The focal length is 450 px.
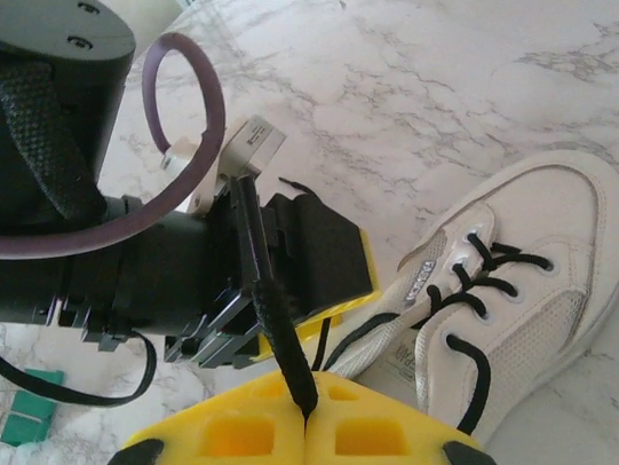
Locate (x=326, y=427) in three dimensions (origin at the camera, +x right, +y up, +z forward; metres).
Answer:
(0.003, -0.030, 0.070)

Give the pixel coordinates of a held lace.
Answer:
(275,299)

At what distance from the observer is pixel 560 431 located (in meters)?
0.197

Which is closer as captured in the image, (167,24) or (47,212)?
(47,212)

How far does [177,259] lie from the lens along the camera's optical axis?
0.183 meters

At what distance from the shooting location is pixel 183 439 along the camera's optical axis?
0.216 feet

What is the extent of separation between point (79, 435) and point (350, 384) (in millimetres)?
296

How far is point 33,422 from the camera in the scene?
31.4cm

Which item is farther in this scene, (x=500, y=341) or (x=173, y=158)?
(x=173, y=158)

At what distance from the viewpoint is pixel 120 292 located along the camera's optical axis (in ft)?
0.557

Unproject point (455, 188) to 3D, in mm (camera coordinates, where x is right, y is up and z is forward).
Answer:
(94, 29, 291)

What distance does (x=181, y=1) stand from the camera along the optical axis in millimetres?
772

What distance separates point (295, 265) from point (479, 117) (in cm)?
20.3

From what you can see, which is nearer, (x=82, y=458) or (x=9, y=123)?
(x=9, y=123)

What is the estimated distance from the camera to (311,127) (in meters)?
0.390

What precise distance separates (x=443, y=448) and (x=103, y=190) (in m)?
0.488

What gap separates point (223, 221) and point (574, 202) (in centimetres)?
15.7

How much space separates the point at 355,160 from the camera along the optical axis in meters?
0.344
